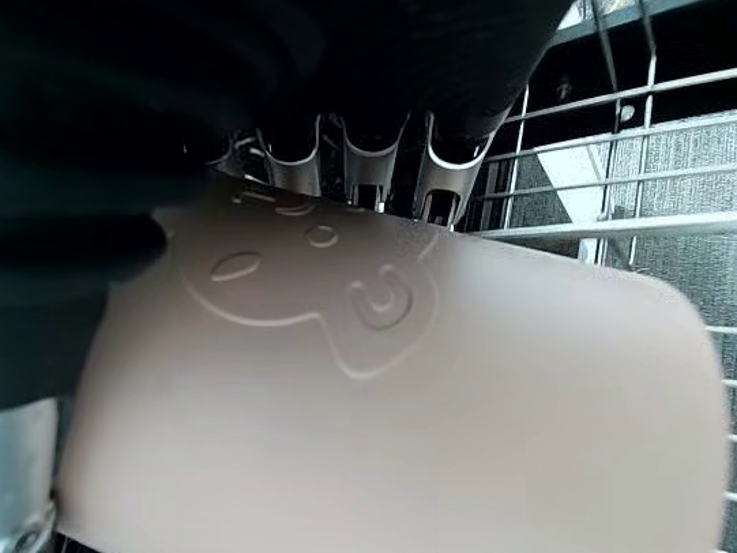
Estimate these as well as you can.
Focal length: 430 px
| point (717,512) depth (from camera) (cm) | 6.5 |
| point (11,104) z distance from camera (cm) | 4.1 |
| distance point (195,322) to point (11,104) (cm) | 4.0 |
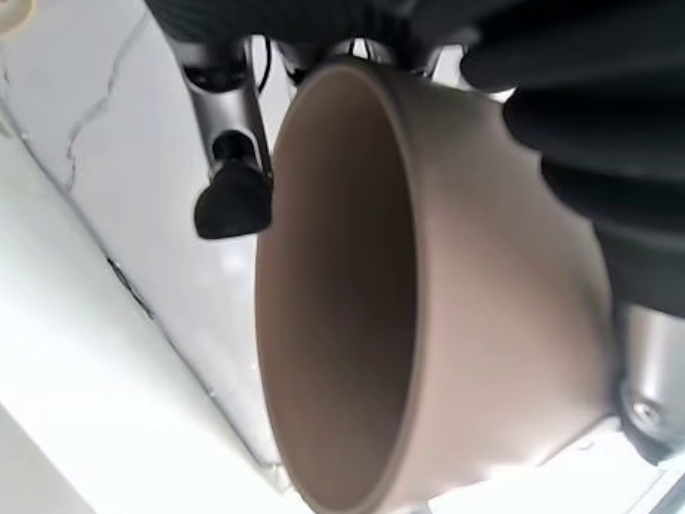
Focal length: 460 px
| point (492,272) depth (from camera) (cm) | 7.9 |
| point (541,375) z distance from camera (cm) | 8.5 |
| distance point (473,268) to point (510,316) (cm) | 1.2 |
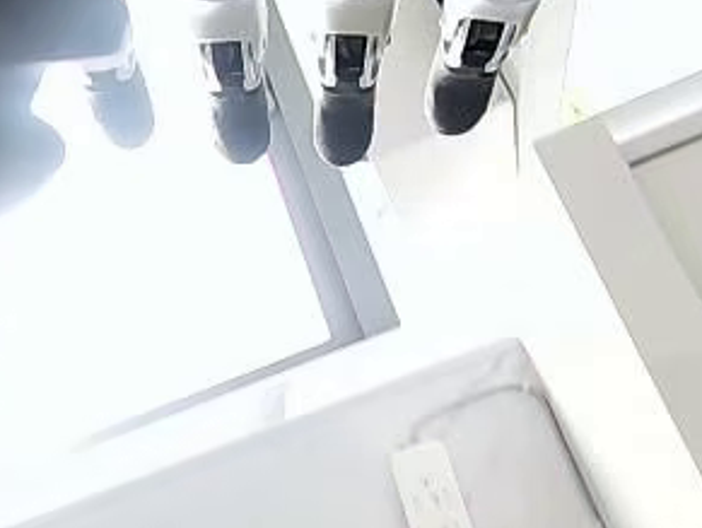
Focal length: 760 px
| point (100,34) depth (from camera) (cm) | 7.0 |
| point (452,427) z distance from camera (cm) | 92.4 |
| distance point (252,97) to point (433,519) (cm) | 78.6 |
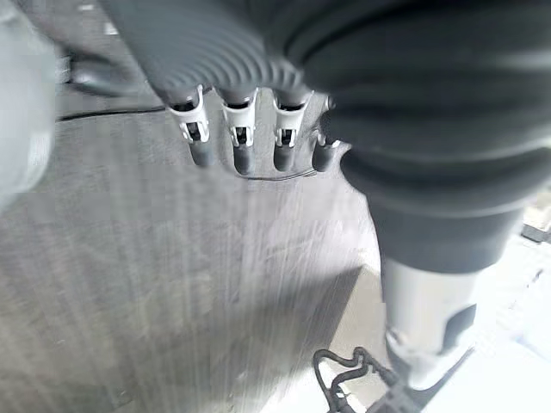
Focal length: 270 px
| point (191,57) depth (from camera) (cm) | 7.7 |
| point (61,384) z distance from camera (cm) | 86.1 |
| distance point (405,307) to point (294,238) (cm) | 114.8 |
